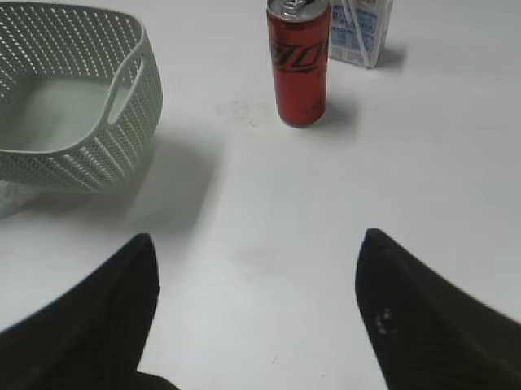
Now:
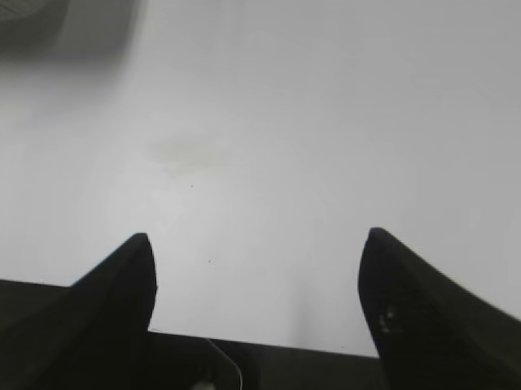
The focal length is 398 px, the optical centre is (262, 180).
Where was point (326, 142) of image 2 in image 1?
hidden
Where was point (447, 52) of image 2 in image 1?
[490, 175]
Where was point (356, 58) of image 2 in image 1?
[406, 177]
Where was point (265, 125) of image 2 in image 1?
[326, 233]
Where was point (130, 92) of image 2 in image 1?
[212, 201]
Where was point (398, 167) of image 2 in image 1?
[452, 278]
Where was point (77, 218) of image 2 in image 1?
[160, 309]
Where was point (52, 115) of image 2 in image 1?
[148, 219]
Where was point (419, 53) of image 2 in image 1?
[464, 175]
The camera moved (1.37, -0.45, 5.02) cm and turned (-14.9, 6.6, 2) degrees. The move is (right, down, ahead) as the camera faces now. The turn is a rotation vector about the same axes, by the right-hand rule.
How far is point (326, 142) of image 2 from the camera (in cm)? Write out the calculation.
Match in image 1: hidden, so can't triangulate
Depth by eye ≈ 33.1 cm
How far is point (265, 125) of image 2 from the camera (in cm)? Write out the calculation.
Match in image 1: (326, 233)
Lens distortion: small
Corrected for the turn = (326, 233) rotated by (14.9, -6.6, -2) degrees = (279, 127)
Disparity in x = 279 − 265 = 14 px
Pixels from centre = 279 − 262 = 17 px
Depth = (focal length × move right − pixels from centre × move ahead) / disparity = (398 × 1.37 − 17 × 5.02) / 14 = (545.26 − 85.34) / 14 = 459.92 / 14 = 32.9 cm
